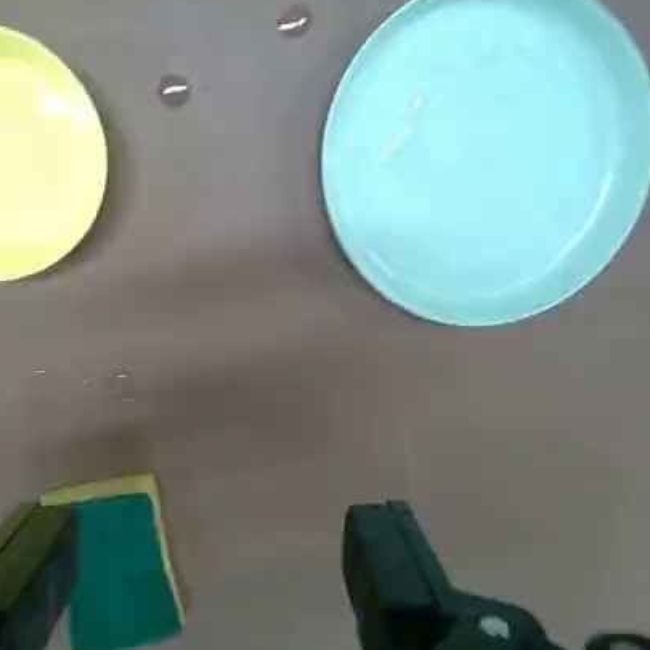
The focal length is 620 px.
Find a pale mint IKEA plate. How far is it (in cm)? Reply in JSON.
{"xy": [491, 140], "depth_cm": 34.5}
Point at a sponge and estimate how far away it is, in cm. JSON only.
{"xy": [127, 605], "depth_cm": 37.4}
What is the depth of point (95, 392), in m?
0.37
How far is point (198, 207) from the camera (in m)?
0.35
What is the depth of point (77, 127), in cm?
31.9
